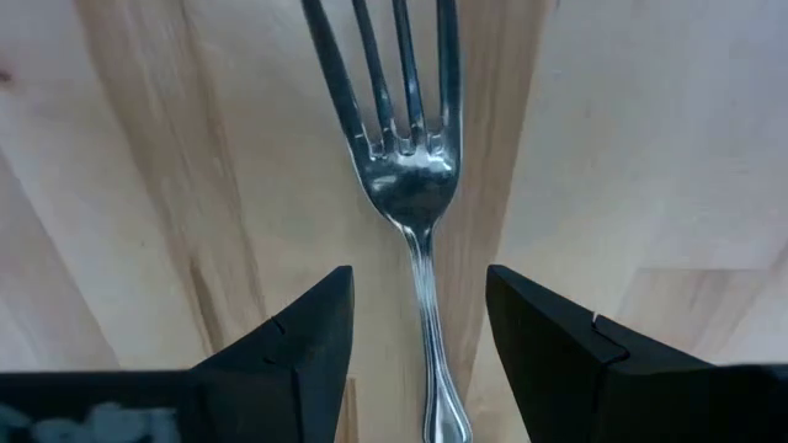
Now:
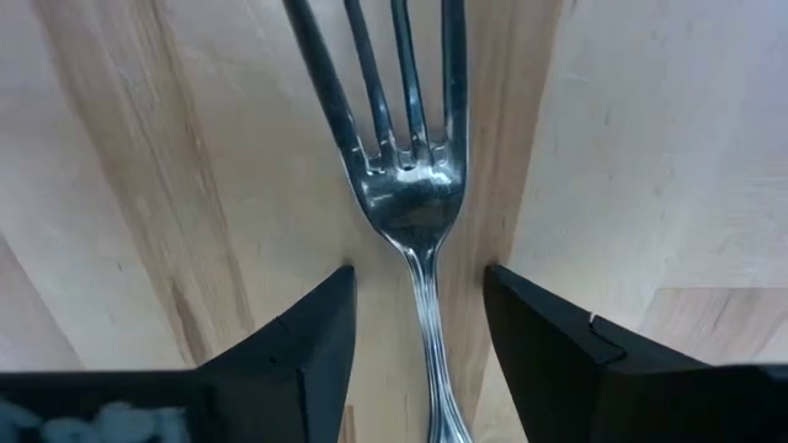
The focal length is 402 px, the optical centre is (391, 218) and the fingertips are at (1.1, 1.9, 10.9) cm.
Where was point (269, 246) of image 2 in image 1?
[279, 225]
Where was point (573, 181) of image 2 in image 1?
[557, 169]
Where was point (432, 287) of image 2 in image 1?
[429, 265]
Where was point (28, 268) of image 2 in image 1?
[61, 247]
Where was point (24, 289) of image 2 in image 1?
[56, 269]
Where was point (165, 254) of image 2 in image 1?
[185, 233]
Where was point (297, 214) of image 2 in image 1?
[306, 196]
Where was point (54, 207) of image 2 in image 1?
[87, 189]
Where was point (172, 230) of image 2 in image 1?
[192, 211]
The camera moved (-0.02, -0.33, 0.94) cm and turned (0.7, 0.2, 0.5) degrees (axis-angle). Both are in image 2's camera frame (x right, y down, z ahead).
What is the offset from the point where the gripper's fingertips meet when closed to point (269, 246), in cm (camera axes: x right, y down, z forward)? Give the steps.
In image 1: (279, 225)
Lens distortion: small
With the camera's turn undone = (279, 225) rotated by (-0.7, -0.2, -0.5) degrees = (278, 231)
Parallax in y = 231 - 246 = -15 px
Pixels from centre = 231 - 218 = 13 px
Depth = (focal length * move down - pixels from centre * move ahead) / parallax = (402 * (-0.33) - 13 * 0.94) / (-15) = (-132.66 - 12.22) / (-15) = -144.88 / (-15) = 9.7 cm
Right of the camera = (x - centre x) * depth / focal length = (269 - 391) * 9.7 / 402 = -2.9 cm
Down from the camera = (y - centre y) * depth / focal length = (246 - 218) * 9.7 / 402 = 0.7 cm
From the fingertips = (right, down, depth) - fingertips = (-2.9, 0.7, 9.7) - (1.1, 1.9, 10.9) = (-4.0, -1.2, -1.2) cm
Would closing now pinch that exact spot? maybe
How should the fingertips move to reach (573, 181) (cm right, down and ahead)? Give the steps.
In image 1: (557, 169)
Lens distortion: small
With the camera's turn undone = (557, 169) rotated by (-0.7, -0.2, -0.5) degrees = (555, 173)
Parallax in x = 555 - 573 = -18 px
Pixels from centre = 555 - 391 = 164 px
Depth = (focal length * move right - pixels from centre * move ahead) / parallax = (402 * (-0.02) - 164 * 0.94) / (-18) = (-8.04 - 154.16) / (-18) = -162.2 / (-18) = 9.0 cm
Right of the camera = (x - centre x) * depth / focal length = (573 - 391) * 9.0 / 402 = 4.1 cm
Down from the camera = (y - centre y) * depth / focal length = (181 - 218) * 9.0 / 402 = -0.8 cm
From the fingertips = (right, down, depth) - fingertips = (4.1, -0.8, 9.0) - (1.1, 1.9, 10.9) = (3.0, -2.7, -1.9) cm
Would closing now pinch that exact spot? no
